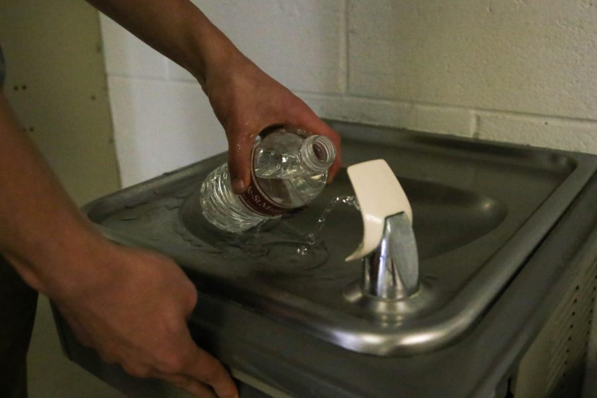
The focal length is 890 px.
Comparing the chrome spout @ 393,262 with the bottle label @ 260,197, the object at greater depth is the bottle label.
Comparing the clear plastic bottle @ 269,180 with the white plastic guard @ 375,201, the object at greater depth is the clear plastic bottle.
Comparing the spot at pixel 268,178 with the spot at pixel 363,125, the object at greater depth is the spot at pixel 363,125.
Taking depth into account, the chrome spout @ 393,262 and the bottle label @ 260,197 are 172 millimeters apart.
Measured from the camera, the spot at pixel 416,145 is 981 millimeters away.
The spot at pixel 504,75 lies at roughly 919 millimeters from the camera.
